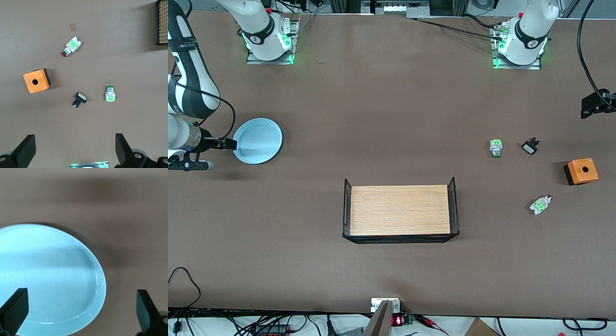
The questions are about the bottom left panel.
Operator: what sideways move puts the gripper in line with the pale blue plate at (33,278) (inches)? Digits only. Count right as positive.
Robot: -3.1
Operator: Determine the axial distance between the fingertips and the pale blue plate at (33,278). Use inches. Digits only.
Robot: 3.9
